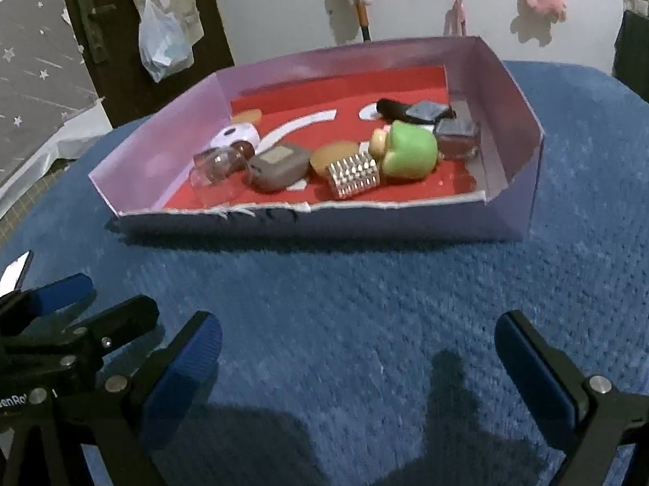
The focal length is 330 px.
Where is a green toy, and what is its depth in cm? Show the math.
Position in the image: (405, 152)
Endpoints: (369, 142), (437, 159)
Apparent size = √((437 - 369)² + (159 - 142)²) = 70 px
Real size ≈ 4.7 cm
Distance = focal length × real size / apparent size = 330 × 4.7 / 70 = 22.2 cm
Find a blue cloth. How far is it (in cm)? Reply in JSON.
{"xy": [363, 413], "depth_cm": 12.2}
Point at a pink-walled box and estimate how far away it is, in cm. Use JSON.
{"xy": [137, 178], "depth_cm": 25.7}
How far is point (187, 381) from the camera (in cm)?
7.9
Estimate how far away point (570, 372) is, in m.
0.067
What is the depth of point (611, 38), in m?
0.968
